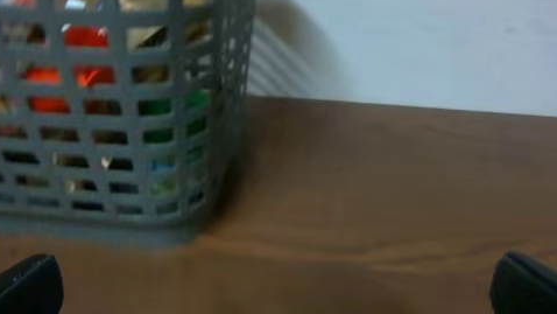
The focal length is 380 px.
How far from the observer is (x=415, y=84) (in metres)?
0.60

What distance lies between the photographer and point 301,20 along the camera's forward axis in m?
0.56

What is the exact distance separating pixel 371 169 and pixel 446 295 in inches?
7.15

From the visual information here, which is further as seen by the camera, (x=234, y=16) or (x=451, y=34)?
(x=451, y=34)

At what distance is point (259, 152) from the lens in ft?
1.58

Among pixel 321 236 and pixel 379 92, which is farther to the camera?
pixel 379 92

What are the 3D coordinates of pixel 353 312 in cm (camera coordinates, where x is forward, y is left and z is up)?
(28.6, -5.7, -11.7)

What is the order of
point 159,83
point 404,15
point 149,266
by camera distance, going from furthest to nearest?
point 404,15 > point 149,266 > point 159,83

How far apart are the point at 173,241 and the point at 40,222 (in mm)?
116

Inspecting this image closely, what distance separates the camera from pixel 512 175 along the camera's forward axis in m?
0.45

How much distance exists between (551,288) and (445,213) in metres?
0.34

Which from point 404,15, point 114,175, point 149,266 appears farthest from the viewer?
point 404,15

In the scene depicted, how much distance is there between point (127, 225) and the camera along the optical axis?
1.041 feet

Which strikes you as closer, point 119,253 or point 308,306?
point 308,306

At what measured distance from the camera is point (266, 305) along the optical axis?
290 mm

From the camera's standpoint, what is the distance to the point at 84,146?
0.859ft

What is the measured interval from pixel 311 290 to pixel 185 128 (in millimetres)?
159

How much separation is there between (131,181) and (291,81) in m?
0.39

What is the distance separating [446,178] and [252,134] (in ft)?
0.83

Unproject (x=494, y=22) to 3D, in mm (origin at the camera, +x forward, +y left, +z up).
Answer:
(534, -312, 194)

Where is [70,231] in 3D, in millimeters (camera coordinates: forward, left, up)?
(334, 182, -65)

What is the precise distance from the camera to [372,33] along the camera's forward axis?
56.2 centimetres

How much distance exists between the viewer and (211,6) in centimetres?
23.8
